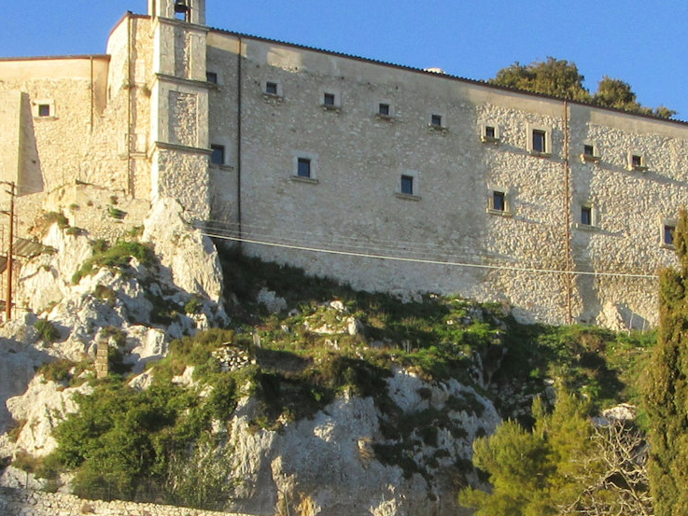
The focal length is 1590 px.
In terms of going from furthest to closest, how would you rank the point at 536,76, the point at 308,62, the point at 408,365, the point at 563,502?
1. the point at 536,76
2. the point at 308,62
3. the point at 408,365
4. the point at 563,502

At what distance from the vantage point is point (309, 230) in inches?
1917

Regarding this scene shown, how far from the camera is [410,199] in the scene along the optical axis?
50.5 meters

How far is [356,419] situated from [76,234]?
429 inches

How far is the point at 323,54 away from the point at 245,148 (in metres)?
4.30

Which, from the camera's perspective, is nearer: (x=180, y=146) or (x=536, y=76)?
(x=180, y=146)

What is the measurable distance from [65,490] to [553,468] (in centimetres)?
1078

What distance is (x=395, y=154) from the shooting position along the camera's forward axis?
50.6 m

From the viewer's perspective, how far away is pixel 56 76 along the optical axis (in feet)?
162

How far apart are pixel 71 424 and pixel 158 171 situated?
11.6 meters

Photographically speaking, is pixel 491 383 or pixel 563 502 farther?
pixel 491 383

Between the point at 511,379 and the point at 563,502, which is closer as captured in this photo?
the point at 563,502

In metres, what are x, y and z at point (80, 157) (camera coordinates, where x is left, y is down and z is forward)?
(7.91, -3.02, 48.66)

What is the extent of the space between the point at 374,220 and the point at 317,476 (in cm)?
1397

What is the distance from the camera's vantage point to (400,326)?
45.8 metres

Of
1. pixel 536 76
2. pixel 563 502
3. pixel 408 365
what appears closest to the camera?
pixel 563 502

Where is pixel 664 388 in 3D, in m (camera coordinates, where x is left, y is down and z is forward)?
(-5.19, 2.12, 25.46)

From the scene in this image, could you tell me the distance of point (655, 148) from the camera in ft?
181

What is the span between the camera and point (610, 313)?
2050 inches

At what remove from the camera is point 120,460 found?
117 feet

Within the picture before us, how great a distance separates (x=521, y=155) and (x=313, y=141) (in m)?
7.58

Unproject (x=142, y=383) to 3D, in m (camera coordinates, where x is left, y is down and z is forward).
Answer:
(4.83, 3.04, 38.47)

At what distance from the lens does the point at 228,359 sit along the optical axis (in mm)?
39124
